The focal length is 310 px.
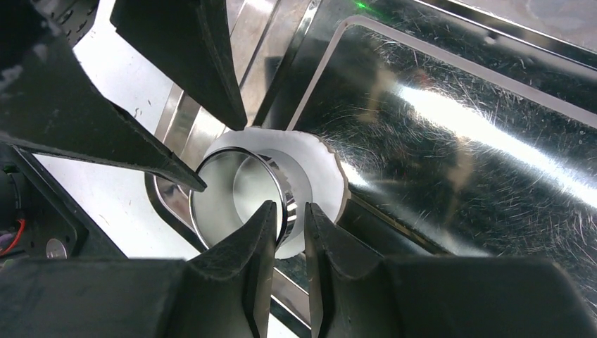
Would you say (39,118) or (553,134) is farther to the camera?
(553,134)

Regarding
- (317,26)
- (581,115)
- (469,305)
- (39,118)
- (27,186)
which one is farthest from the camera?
(27,186)

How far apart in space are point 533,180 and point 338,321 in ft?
0.428

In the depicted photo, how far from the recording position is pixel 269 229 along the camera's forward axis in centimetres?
11.0

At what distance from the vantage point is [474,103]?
0.146m

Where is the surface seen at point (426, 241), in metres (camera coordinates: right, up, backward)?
(0.068, -0.038, -0.158)

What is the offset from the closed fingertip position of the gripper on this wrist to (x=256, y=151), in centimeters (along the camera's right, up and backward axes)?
(-2.0, 2.8, -3.2)

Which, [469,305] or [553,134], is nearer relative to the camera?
[469,305]

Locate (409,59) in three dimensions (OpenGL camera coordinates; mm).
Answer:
(58, 56, -156)

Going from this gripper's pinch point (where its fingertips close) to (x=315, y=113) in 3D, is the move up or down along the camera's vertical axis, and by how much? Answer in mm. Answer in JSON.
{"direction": "up", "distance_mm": 51}

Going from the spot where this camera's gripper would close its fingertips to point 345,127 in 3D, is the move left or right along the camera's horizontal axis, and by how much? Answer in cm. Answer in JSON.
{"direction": "right", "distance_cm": 3.0}

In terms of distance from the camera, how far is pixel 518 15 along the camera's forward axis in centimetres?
13.6

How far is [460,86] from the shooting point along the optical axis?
147 mm

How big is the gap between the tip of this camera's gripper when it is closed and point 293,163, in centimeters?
2.7

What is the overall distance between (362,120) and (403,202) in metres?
0.049

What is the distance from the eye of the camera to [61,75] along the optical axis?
0.199 feet

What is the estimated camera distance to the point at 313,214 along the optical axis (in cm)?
11.9

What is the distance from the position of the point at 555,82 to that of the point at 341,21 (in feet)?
0.345

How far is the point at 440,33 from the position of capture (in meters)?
0.149

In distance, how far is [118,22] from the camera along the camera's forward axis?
12.9 cm

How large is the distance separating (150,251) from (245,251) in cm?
19.4

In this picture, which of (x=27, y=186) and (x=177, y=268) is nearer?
(x=177, y=268)

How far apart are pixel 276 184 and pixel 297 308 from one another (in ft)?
0.291

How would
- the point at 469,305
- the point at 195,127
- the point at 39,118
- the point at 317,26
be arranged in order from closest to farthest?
the point at 469,305
the point at 39,118
the point at 317,26
the point at 195,127

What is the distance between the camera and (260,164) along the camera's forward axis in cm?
16.7

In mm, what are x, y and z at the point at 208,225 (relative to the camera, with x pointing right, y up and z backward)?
(-50, -32, -172)

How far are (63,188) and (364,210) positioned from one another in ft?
0.925
